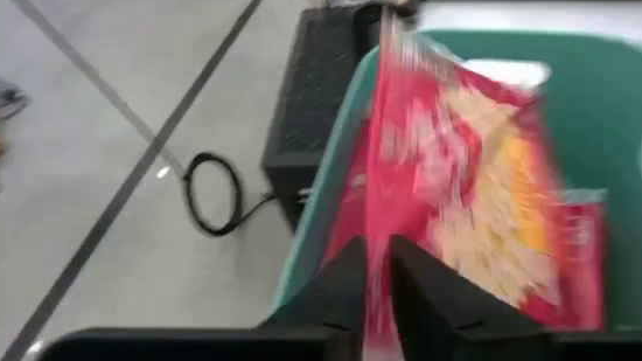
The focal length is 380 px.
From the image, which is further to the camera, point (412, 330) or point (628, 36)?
point (628, 36)

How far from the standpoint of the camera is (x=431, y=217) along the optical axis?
0.13 meters

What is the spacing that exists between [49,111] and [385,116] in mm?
2322

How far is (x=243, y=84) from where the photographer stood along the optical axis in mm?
1825

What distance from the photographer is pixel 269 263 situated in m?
1.22

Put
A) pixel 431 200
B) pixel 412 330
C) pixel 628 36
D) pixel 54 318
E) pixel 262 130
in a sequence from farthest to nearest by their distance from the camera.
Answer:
pixel 262 130
pixel 54 318
pixel 628 36
pixel 431 200
pixel 412 330

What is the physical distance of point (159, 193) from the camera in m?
1.50

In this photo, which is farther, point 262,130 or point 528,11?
point 262,130

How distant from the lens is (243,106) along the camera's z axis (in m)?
1.72

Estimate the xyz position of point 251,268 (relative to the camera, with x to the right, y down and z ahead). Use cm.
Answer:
(-22.2, 28.2, 122.2)

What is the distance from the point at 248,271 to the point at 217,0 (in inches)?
73.07

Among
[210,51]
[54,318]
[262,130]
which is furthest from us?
[210,51]

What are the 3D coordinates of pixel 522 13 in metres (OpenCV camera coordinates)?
(0.247, -0.205, 0.452)

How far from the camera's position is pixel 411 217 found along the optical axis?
0.393ft

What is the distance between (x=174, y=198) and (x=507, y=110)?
4.717ft

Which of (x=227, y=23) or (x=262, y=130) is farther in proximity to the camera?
(x=227, y=23)

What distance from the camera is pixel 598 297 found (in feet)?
0.58

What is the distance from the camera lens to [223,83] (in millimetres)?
1858

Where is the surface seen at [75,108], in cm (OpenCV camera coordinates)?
(-121.9, -35.8, 195.7)

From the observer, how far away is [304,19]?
1048 millimetres

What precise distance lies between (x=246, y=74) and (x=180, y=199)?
730 millimetres

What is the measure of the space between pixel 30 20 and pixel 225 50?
161.0 centimetres

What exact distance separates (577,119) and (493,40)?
8.5 centimetres
